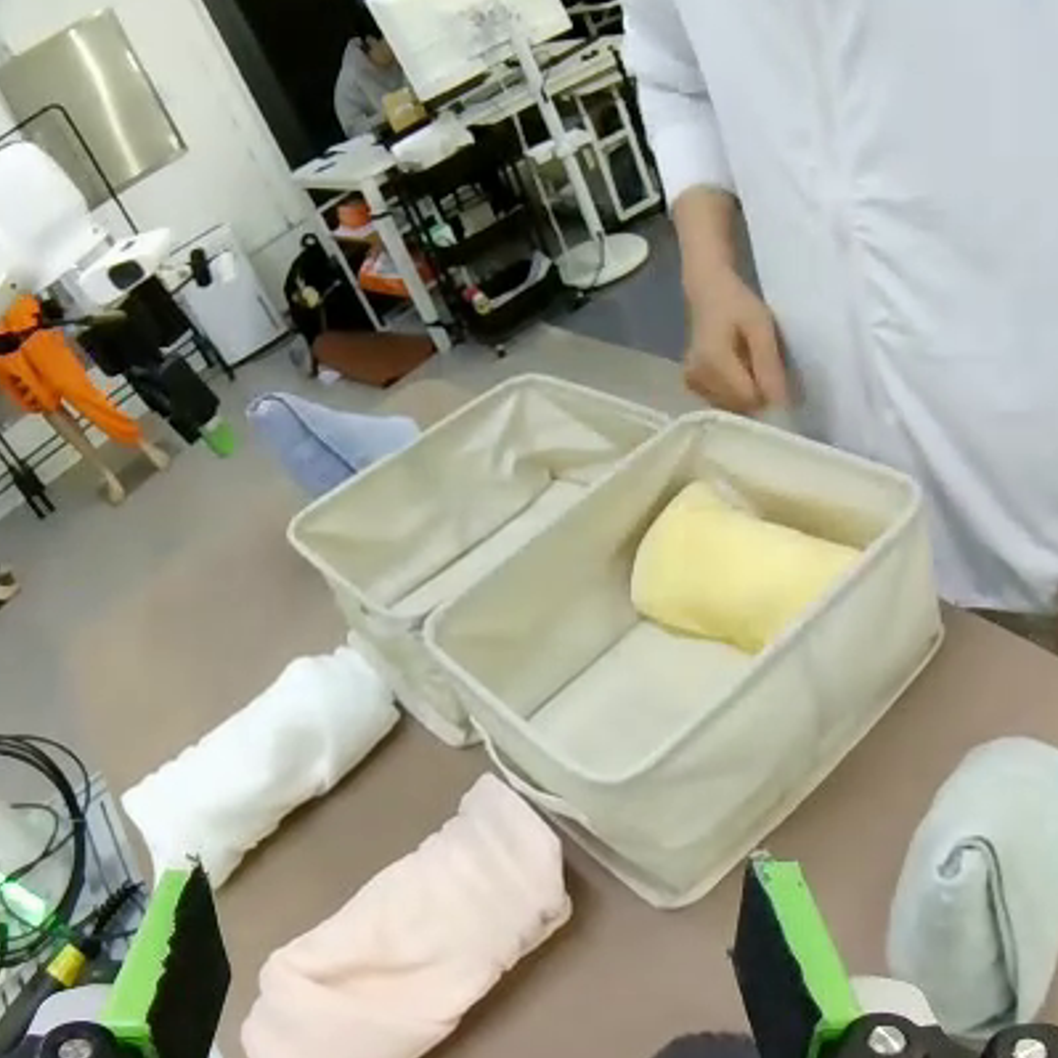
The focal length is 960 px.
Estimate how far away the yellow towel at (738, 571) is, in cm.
68.8
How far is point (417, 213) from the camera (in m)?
3.180
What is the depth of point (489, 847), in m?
0.567
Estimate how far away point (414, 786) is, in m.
0.726
